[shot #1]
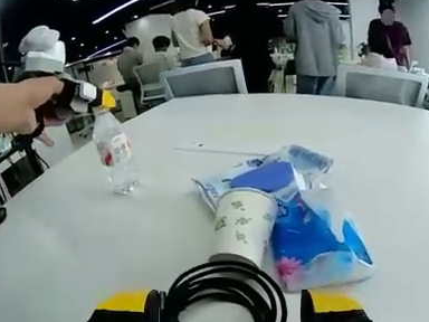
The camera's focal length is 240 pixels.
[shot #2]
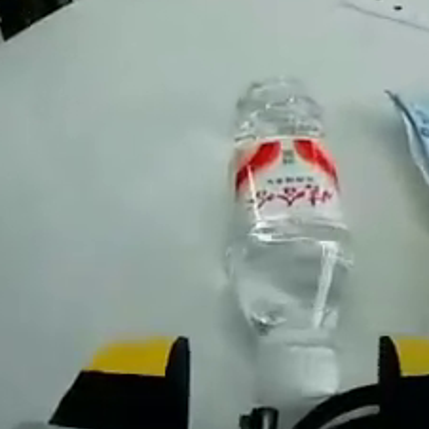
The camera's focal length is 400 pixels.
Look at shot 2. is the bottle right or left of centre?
right

